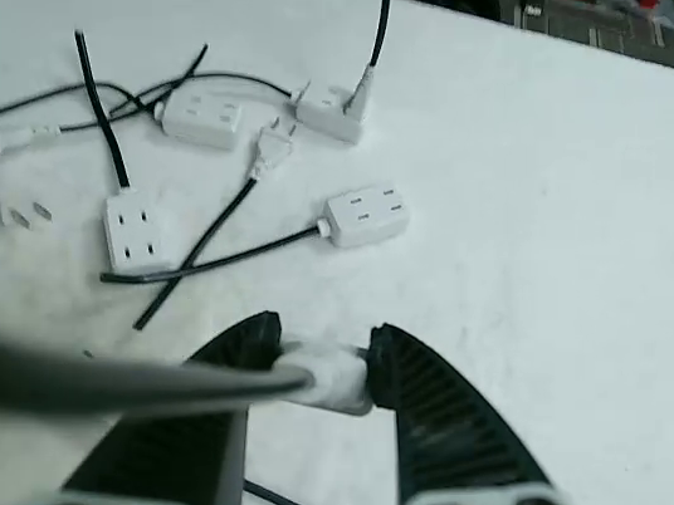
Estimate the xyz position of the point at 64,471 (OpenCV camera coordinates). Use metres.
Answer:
(-0.129, 0.104, 0.269)

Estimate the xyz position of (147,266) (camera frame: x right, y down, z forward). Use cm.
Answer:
(-10.3, 0.8, 30.9)

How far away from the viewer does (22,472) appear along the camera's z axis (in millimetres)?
266

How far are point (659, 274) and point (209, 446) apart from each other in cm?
35.3

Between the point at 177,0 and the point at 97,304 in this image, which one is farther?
the point at 177,0

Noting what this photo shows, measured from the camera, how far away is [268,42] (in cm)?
42.9

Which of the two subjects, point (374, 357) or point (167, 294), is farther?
point (167, 294)

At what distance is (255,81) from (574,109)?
0.778ft

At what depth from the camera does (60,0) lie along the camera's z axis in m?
0.42

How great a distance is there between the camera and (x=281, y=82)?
40.9 centimetres

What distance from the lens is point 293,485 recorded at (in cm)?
27.8

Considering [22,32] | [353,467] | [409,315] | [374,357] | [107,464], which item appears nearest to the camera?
[107,464]

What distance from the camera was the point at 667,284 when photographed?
363 millimetres

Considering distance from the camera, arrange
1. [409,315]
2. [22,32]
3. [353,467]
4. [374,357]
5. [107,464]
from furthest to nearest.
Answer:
1. [22,32]
2. [409,315]
3. [353,467]
4. [374,357]
5. [107,464]

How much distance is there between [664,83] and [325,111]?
0.941 ft

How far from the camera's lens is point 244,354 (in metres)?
0.12

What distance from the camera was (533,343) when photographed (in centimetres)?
33.1

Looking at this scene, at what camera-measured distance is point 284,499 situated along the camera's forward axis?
0.27m

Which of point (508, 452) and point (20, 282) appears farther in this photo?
point (20, 282)

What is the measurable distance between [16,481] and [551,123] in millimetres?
399

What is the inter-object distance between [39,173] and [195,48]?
145 millimetres

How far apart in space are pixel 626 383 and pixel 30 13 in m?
0.47

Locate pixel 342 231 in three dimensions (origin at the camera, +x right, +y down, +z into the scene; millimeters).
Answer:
(3, -12, 333)
